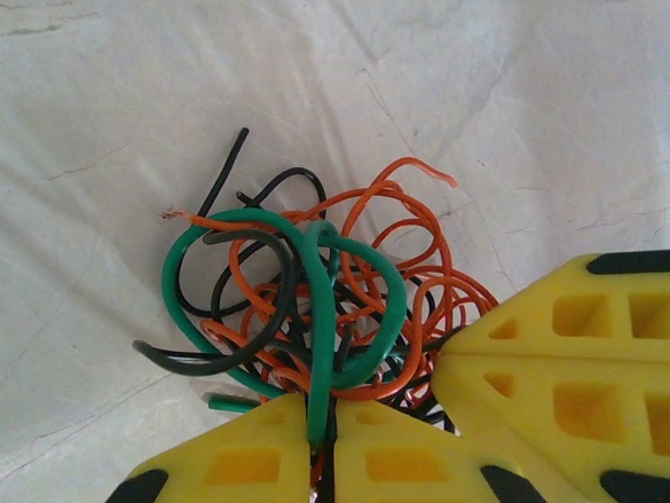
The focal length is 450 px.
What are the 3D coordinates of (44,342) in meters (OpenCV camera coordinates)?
(-0.062, 0.019, 0.093)

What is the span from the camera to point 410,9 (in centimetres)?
13.4

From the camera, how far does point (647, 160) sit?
0.237 m

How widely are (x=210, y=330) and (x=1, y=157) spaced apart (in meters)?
0.057

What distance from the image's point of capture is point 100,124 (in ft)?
0.304

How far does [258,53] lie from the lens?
11.0cm

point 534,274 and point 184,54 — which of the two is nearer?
point 184,54

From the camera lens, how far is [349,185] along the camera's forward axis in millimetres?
132

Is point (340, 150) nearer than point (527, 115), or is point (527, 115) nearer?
point (340, 150)

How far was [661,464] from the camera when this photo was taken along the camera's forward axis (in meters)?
0.070

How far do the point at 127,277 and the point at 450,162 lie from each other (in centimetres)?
10.8

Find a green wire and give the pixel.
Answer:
(323, 319)

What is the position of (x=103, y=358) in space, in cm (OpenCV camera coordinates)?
(-5.3, 2.4, 10.1)

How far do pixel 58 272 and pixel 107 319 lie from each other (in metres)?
0.015

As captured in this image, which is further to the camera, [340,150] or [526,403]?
[340,150]

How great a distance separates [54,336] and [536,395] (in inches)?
3.87

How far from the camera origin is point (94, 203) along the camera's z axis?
0.094m

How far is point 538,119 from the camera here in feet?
0.586
